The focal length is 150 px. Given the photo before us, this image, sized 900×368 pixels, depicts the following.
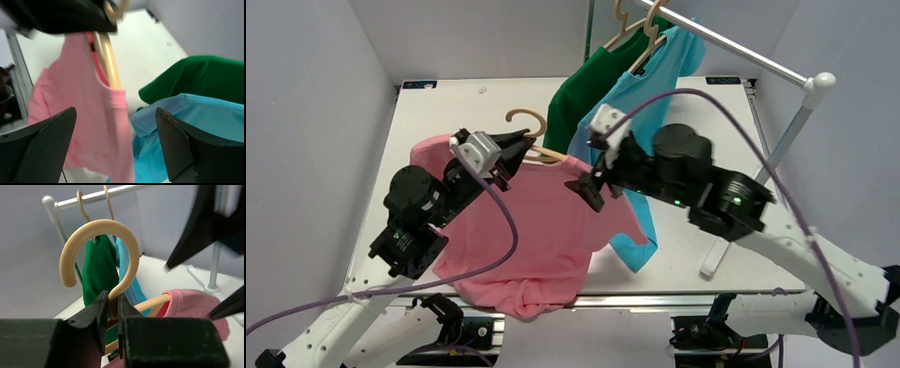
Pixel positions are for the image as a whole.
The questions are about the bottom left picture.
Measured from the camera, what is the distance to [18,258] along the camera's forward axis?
56.0 centimetres

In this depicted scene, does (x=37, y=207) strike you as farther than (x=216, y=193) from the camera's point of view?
Yes

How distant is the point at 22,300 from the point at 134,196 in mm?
779

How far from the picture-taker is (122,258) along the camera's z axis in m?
0.341

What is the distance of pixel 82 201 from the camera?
0.391 meters

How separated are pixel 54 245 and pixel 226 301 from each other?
2.118 ft

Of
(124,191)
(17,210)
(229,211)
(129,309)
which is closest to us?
(129,309)

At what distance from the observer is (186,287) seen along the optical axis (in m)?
0.691

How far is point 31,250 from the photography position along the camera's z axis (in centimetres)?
58.3

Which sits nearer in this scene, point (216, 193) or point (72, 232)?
point (216, 193)

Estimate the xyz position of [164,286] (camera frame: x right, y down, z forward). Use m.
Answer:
(0.219, 0.042, 0.730)

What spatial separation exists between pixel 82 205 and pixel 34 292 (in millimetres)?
440

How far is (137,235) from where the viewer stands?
97.5 centimetres

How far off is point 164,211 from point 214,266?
0.411m

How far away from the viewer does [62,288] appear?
0.722m

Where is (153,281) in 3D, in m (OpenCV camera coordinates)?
(0.180, 0.019, 0.776)

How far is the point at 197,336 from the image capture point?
0.032 meters
